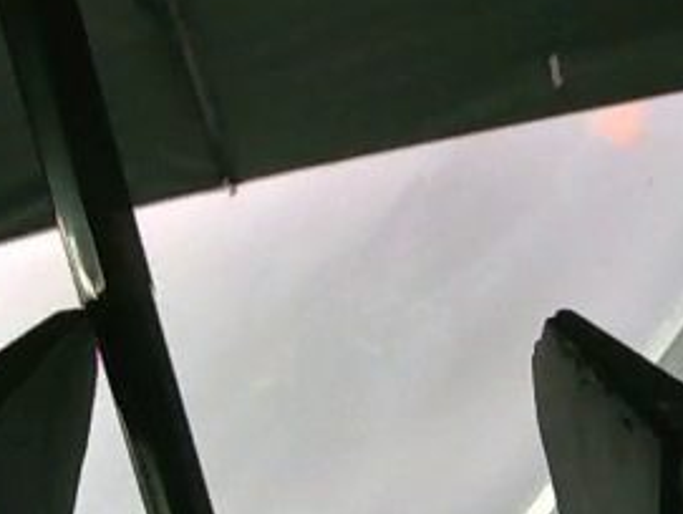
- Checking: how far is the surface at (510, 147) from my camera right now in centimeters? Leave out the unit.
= 71.1
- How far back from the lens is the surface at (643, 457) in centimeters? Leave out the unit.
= 10.1
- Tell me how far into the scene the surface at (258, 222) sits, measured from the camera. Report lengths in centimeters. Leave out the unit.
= 66.9
